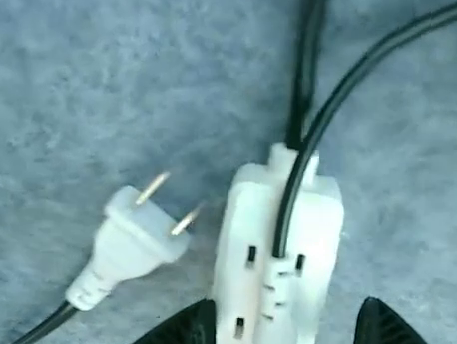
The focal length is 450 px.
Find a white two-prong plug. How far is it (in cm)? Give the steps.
Position in the image: (135, 237)
Edges: (105, 207), (144, 275)
Span in the image = √((144 - 105)² + (275 - 207)²) = 78 px
True span ≈ 2.4 cm
Distance = focal length × true span / span in the image = 450 × 2.4 / 78 = 13.8 cm
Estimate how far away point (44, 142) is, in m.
0.127
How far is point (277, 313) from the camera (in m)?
0.122
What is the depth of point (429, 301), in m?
0.144
